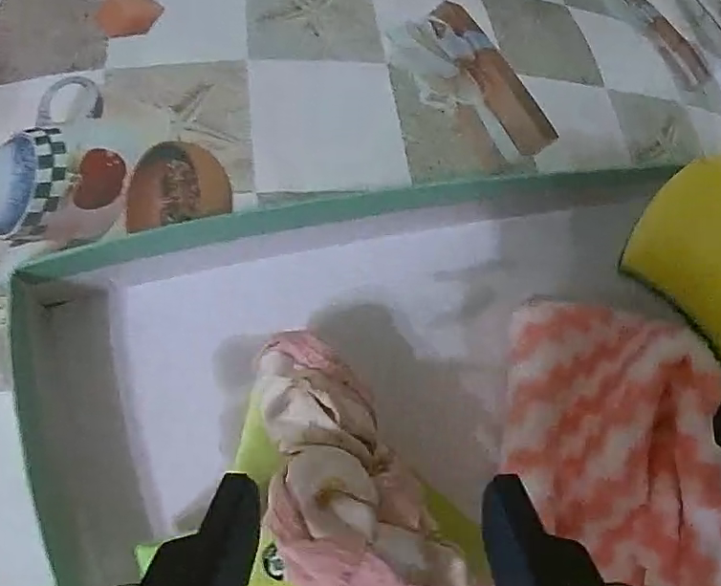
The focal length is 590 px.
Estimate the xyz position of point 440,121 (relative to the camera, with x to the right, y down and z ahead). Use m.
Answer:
(0.034, -0.074, 0.245)

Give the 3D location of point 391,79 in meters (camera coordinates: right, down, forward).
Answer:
(0.013, -0.094, 0.247)

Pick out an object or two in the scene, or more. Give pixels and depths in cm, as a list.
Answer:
- orange-and-white fluffy cloth (617, 429): 17.2 cm
- pink knotted cloth (359, 514): 13.3 cm

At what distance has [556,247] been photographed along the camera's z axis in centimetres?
23.1

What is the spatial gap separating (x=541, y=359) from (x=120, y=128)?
0.178m

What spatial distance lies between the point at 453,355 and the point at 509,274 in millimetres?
42

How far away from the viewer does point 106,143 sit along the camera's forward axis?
8.12 inches

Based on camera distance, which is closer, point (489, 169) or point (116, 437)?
point (116, 437)

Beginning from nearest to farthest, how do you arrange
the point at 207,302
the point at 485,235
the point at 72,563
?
1. the point at 72,563
2. the point at 207,302
3. the point at 485,235

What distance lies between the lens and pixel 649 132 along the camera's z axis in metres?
0.280

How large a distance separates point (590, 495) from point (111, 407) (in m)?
0.158

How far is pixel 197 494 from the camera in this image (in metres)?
0.166

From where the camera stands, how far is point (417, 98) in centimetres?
24.7

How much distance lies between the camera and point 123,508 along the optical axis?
0.160 meters

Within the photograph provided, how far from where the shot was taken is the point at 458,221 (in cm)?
22.1

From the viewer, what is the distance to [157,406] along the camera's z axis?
0.570 ft

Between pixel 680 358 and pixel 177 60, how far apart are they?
22.3 centimetres

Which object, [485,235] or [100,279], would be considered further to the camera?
[485,235]
